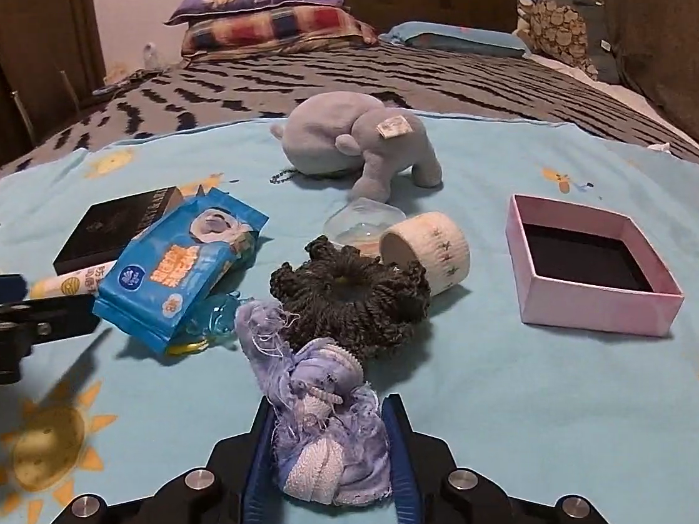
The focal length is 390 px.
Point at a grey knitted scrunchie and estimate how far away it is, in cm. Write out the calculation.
Location: (353, 294)
Opposite edges: (269, 286), (427, 314)
Apparent size = √((427 − 269)² + (314 − 286)²) = 160 px
Actual size ≈ 6.2 cm
Distance from the camera = focal length × actual size / apparent size = 390 × 6.2 / 160 = 15.1 cm
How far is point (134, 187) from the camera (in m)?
0.30
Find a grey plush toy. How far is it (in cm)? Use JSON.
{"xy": [359, 144], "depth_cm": 21.3}
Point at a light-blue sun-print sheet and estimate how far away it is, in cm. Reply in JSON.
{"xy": [547, 435], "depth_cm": 10.5}
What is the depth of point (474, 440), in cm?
11.0
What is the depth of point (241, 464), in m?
0.08
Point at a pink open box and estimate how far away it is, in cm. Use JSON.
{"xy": [594, 269], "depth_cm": 16.0}
